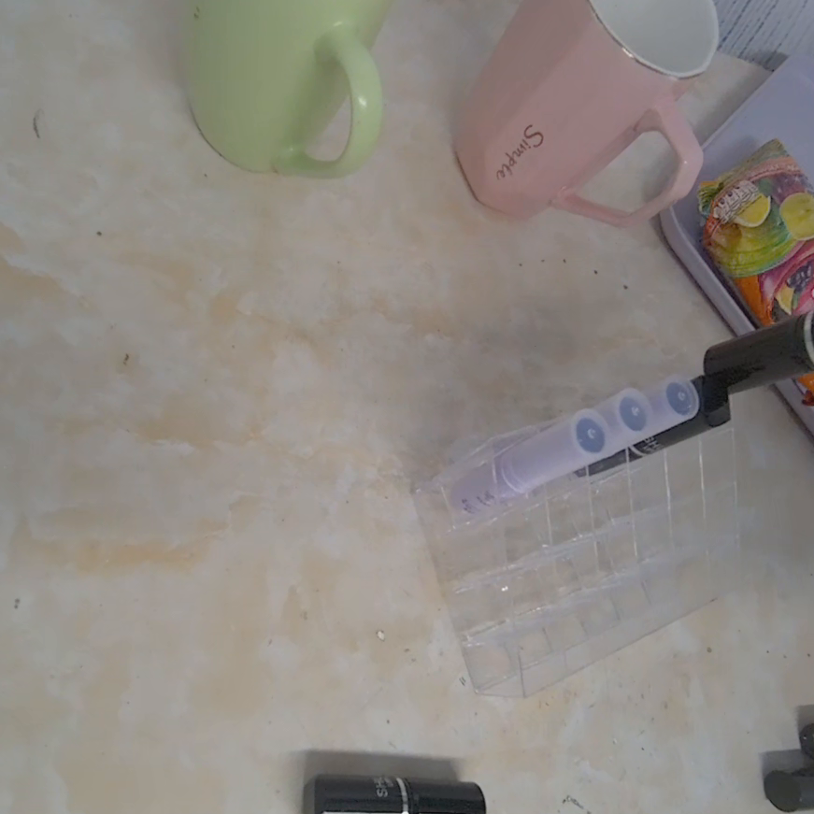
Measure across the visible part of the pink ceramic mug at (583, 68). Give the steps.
Real size ≈ 9.2 cm
Edges: (508, 26), (691, 129)
Size in the image = √((691 - 508)² + (129 - 26)²) = 210 px
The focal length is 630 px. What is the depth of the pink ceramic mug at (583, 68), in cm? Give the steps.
Depth = focal length × real size / size in the image = 630 × 9.2 / 210 = 27.6 cm
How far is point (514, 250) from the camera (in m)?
0.358
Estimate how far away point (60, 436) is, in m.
0.248
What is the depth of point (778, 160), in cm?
41.6
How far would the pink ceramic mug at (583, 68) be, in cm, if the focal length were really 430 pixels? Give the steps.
Depth = focal length × real size / size in the image = 430 × 9.2 / 210 = 18.8 cm
